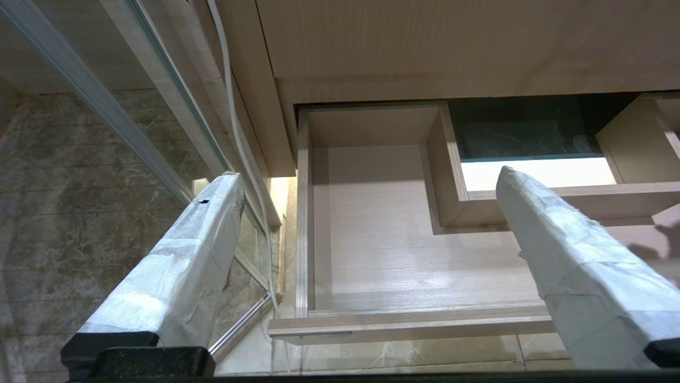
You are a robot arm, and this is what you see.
distance from camera to the spot at pixel (646,108) ... 66.7 cm.
drawer in frame ... Y.
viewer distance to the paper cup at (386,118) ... No paper cup visible.
